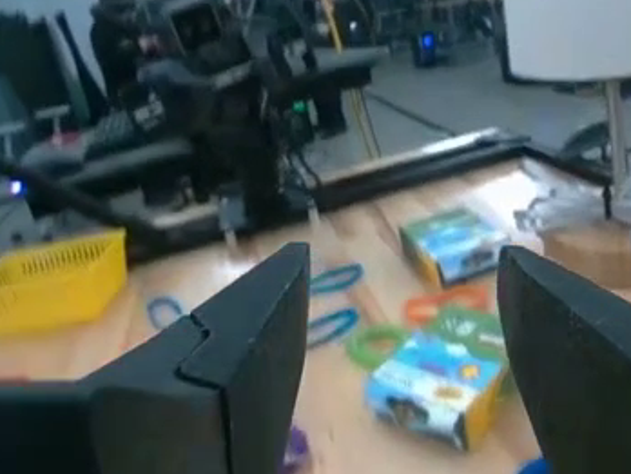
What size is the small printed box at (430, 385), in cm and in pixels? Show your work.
True size ≈ 7.6 cm
Edges: (379, 366), (493, 409)
Apparent size = √((493 − 379)² + (409 − 366)²) = 122 px
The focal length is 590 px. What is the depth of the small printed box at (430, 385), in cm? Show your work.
Depth = focal length × true size / apparent size = 590 × 7.6 / 122 = 36.8 cm
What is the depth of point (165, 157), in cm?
104.3
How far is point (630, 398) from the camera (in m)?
0.06
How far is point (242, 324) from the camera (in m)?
0.07
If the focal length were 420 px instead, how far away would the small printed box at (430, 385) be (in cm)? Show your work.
Depth = focal length × true size / apparent size = 420 × 7.6 / 122 = 26.2 cm
